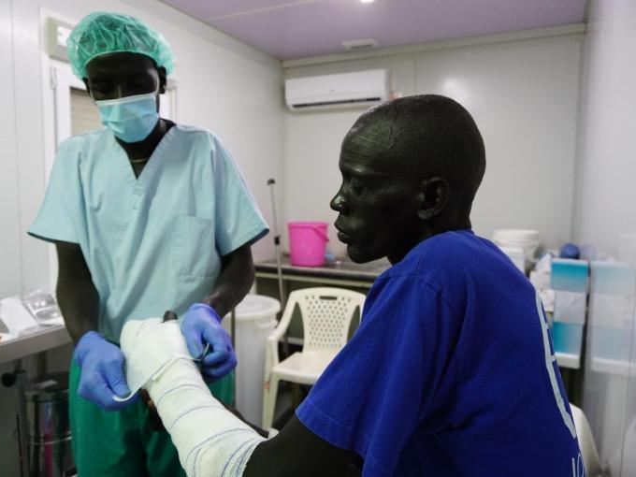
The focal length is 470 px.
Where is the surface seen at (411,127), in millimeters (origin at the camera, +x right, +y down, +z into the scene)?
(105, -125, 527)

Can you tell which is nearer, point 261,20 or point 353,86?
point 261,20

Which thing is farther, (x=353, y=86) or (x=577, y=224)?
(x=353, y=86)

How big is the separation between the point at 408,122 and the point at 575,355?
1.77 metres

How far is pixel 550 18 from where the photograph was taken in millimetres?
2760

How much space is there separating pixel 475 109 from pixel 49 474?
310 centimetres

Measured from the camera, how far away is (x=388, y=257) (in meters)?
0.60

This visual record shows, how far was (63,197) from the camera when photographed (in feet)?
3.91

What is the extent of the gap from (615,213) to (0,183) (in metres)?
2.12

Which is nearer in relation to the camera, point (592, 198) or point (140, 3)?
point (592, 198)

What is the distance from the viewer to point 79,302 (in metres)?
1.16

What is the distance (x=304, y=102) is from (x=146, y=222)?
2.55 meters

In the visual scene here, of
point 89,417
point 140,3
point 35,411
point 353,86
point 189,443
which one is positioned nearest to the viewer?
point 189,443

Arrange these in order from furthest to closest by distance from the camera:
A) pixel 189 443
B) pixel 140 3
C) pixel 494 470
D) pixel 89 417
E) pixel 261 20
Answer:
pixel 261 20
pixel 140 3
pixel 89 417
pixel 189 443
pixel 494 470

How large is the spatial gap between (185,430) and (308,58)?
11.1 feet

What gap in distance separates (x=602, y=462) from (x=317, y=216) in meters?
2.67

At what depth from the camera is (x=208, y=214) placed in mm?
1201

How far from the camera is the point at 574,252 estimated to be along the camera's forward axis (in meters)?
2.22

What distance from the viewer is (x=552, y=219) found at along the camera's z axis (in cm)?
305

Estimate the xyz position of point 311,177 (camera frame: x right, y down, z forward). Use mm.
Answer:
(-49, -490, 3720)

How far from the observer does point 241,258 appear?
128 centimetres

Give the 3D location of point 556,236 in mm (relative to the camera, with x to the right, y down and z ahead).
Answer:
(1543, -15, 3037)

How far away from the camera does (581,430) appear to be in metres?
1.19
